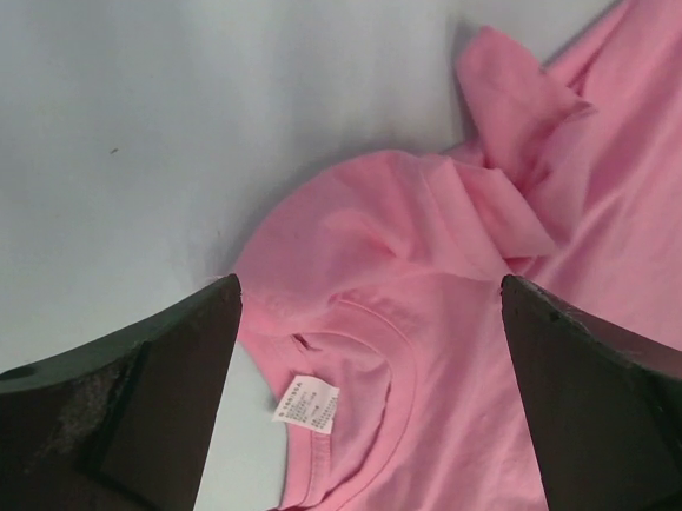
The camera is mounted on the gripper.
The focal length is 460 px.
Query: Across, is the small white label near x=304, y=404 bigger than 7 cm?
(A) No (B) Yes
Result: (A) No
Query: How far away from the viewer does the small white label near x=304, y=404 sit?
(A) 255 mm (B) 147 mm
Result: (A) 255 mm
